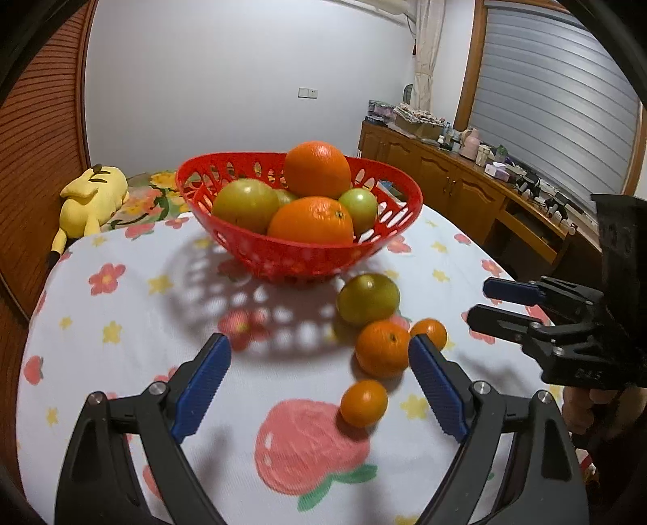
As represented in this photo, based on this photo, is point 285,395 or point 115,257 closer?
point 285,395

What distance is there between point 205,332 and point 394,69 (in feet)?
8.533

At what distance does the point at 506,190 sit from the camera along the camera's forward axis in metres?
1.019

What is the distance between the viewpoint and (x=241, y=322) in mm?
204

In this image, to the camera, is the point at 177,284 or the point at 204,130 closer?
the point at 177,284

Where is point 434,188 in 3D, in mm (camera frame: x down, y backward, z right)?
(-541, -1501, 762)

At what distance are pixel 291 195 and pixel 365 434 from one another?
252mm

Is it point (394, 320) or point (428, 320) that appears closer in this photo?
point (428, 320)

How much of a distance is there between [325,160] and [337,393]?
0.232m

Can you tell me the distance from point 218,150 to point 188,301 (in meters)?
1.952

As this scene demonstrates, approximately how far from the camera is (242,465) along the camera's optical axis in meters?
0.115

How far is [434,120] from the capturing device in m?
1.480

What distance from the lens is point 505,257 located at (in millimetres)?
1392

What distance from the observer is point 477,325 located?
5.31 inches

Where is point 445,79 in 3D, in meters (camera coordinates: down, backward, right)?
(-1.607, -1.453, 1.057)

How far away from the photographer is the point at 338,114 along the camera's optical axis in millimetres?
1918

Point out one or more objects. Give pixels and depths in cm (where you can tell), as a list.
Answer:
- loose green fruit [368,299]: 19.2 cm
- flowered tablecloth [121,323]: 17.1 cm
- red basket [283,259]: 17.1 cm
- yellow plush toy [93,198]

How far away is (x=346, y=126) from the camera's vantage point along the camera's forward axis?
202.4 centimetres
